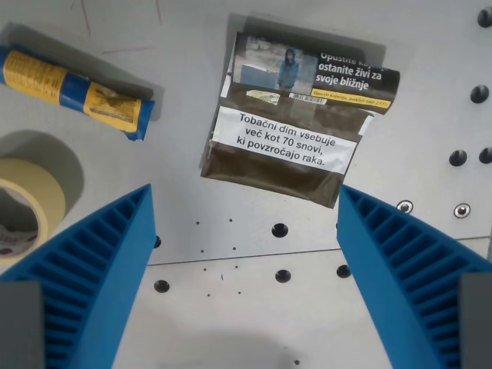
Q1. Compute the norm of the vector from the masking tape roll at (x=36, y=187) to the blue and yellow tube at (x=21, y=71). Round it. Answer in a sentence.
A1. The straight-line distance between the masking tape roll at (x=36, y=187) and the blue and yellow tube at (x=21, y=71) is 11 cm.

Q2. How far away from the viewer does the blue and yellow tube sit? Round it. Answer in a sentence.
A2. The distance between the camera and the blue and yellow tube comes out to 40 cm.

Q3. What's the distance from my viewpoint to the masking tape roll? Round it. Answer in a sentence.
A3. The masking tape roll sits 44 cm from the camera.

